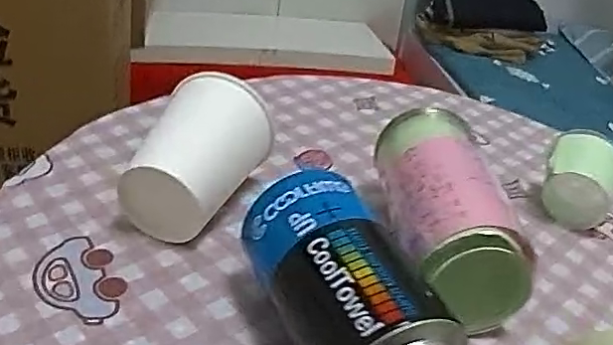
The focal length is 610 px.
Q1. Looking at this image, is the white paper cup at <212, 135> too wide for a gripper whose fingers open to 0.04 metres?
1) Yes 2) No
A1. 1

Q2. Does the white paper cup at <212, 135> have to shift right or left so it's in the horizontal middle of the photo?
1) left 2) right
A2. 2

